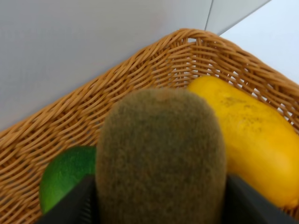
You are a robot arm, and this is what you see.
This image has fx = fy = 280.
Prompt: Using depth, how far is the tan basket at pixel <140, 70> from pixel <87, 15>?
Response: Around 7.9 cm.

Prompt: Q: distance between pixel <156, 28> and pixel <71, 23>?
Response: Around 10.5 cm, point to point.

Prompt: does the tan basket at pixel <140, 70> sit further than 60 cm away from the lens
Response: no

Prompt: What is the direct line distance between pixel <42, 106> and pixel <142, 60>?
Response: Just about 10.8 cm.

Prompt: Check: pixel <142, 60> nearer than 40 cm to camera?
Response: yes

